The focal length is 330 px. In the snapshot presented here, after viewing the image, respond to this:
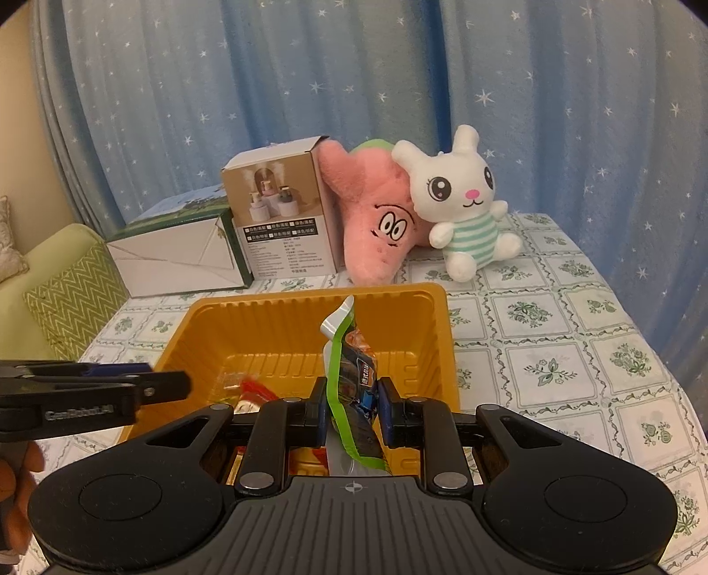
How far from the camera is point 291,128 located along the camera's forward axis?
25.15 inches

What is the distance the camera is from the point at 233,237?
17.44 inches

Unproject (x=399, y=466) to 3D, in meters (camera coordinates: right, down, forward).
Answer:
(0.036, 0.121, 0.228)

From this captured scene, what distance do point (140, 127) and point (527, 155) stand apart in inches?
41.47

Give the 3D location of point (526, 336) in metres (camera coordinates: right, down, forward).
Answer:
(0.183, 0.032, 0.314)

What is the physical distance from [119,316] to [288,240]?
351 mm

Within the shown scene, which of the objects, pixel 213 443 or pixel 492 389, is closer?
pixel 213 443

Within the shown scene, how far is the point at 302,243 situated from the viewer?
44.9cm

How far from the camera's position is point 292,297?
31.9cm

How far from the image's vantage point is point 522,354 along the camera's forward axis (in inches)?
11.71

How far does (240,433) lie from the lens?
0.085 meters

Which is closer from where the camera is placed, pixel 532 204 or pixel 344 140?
pixel 532 204

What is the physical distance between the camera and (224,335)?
35.3cm

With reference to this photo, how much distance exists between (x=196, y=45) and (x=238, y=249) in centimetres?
58.2

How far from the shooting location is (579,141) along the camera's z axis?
1.511ft

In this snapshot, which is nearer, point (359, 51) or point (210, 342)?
point (210, 342)

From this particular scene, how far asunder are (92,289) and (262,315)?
40.22 inches

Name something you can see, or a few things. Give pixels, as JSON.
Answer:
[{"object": "green-edged snack packet", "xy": [352, 376]}]
